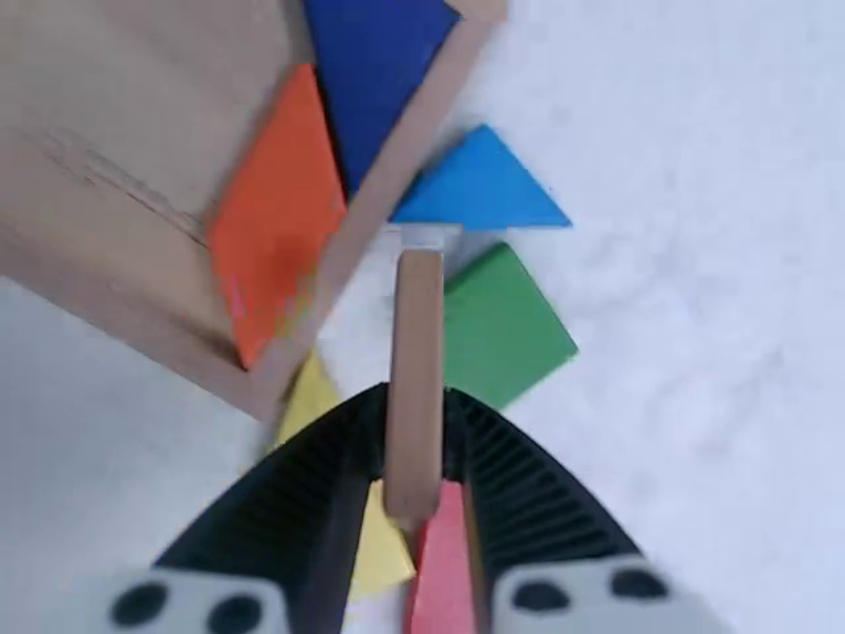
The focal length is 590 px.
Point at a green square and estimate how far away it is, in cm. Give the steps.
Position in the image: (508, 340)
Endpoints: (452, 279), (530, 386)
Apparent span = √((530 - 452)² + (386 - 279)²) = 132 px
Physical span ≈ 3.6 cm
Distance = focal length × physical span / apparent span = 590 × 3.6 / 132 = 16.1 cm
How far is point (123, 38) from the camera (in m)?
0.143
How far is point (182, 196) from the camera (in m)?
0.150
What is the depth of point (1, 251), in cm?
14.5
